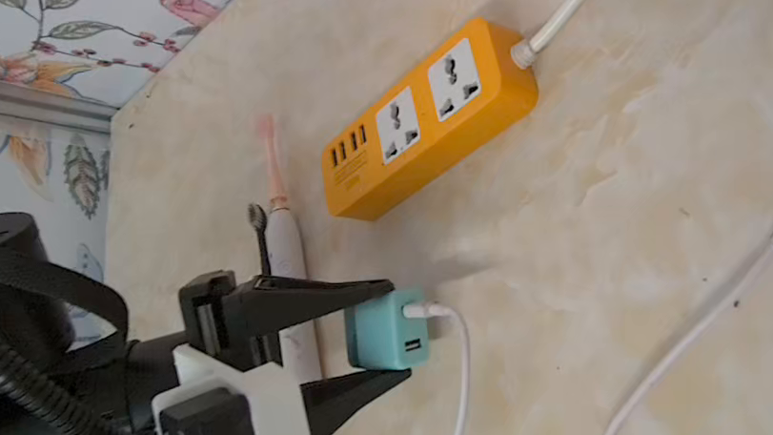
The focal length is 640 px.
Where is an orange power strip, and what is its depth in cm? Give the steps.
Location: (468, 92)
Edges: (393, 86), (457, 161)
Span in pixels = √((457 - 393)² + (161 - 86)²) = 99 px
Actual span ≈ 5.8 cm
Distance = focal length · actual span / span in pixels = 640 · 5.8 / 99 = 37.5 cm
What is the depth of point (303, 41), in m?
0.516
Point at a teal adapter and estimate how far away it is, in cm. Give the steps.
Location: (385, 339)
Edges: (345, 334), (426, 327)
Span in pixels = √((426 - 345)² + (334 - 327)²) = 81 px
Actual span ≈ 4.6 cm
Distance = focal length · actual span / span in pixels = 640 · 4.6 / 81 = 36.3 cm
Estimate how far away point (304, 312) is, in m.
0.318
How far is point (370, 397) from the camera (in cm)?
33.3
